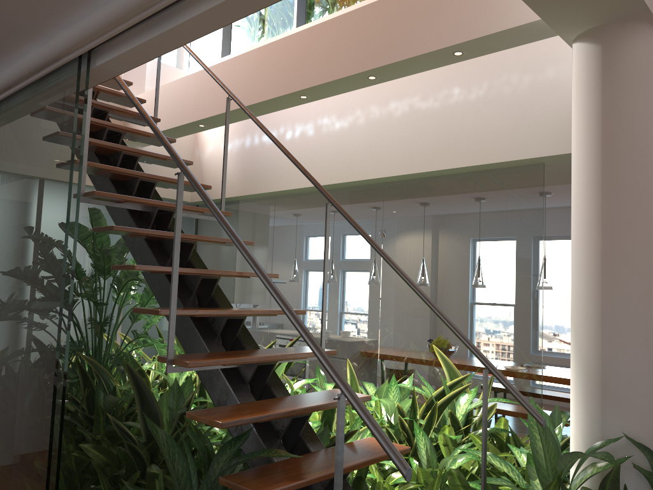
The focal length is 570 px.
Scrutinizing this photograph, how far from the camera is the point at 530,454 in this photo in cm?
240

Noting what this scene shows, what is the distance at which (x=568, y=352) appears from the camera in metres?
7.73

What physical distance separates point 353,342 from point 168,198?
2.43 m

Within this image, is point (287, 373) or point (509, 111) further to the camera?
point (287, 373)

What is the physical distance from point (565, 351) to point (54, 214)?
724cm

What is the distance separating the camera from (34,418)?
84.2 inches

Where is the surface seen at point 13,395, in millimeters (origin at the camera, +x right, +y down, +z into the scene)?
(-1274, 611, 2299)

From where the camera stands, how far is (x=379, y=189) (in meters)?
4.25

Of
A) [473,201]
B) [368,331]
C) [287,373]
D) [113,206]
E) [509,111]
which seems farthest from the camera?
[287,373]

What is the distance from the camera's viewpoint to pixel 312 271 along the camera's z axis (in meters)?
4.65

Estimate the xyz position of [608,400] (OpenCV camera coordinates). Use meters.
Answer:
(1.09, 0.60, 2.18)

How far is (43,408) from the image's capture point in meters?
2.09

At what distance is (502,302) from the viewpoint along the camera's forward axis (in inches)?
139

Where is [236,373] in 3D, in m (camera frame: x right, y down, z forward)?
(-0.35, 0.51, 2.24)

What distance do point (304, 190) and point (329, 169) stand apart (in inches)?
15.3

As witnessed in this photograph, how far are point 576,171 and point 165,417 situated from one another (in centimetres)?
243

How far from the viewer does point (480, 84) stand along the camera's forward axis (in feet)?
11.8

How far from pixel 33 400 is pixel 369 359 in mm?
2493

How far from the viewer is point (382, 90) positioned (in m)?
4.13

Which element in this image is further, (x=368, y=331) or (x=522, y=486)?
(x=368, y=331)

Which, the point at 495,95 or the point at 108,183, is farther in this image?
the point at 495,95

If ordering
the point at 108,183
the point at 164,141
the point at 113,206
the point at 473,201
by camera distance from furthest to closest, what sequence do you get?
the point at 473,201
the point at 108,183
the point at 113,206
the point at 164,141

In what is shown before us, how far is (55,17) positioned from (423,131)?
2482 millimetres
